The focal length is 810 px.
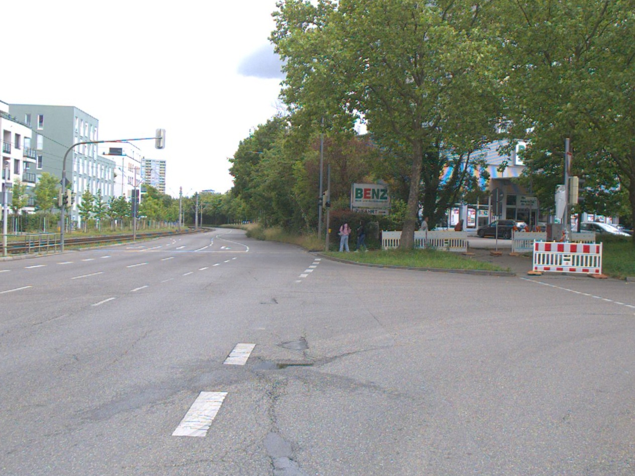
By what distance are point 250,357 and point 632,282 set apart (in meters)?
18.2

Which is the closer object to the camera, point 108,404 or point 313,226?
point 108,404

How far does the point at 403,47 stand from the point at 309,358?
24.9 metres

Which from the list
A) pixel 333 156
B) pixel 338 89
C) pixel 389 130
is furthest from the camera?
pixel 333 156

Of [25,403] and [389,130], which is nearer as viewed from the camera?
[25,403]

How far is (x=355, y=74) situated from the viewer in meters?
34.8

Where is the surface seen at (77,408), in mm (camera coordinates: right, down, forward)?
(-1949, 1321, 6563)

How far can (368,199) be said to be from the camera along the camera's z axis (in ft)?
149

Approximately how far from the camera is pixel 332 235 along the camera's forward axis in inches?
1732

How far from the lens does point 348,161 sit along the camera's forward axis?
50261 mm

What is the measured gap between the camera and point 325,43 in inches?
1263

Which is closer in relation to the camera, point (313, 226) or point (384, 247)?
point (384, 247)

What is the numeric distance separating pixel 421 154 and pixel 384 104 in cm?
528

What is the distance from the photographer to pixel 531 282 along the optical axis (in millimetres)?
23038

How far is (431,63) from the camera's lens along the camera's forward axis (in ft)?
120

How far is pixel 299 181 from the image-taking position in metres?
50.2

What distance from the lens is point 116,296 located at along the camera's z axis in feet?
53.5

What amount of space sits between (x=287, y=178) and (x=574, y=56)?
23.0 meters

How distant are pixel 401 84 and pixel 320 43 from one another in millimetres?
6913

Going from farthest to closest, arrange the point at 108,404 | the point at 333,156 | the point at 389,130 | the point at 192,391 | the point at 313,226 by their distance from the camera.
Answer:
the point at 313,226
the point at 333,156
the point at 389,130
the point at 192,391
the point at 108,404

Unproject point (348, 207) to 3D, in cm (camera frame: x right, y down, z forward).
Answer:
(172, -167, 4564)

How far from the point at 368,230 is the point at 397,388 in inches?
1342

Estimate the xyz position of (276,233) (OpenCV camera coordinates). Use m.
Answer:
(-3.38, -0.34, 66.88)
